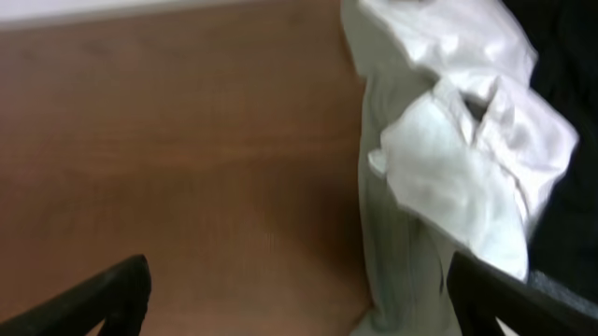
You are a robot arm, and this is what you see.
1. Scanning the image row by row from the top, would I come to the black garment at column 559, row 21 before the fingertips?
yes
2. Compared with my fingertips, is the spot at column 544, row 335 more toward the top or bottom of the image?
bottom
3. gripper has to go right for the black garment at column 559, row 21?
yes
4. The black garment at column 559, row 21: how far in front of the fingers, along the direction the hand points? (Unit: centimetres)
31.0 cm
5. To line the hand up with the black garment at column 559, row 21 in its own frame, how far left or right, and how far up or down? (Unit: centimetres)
right by 29.7 cm, up by 7.9 cm
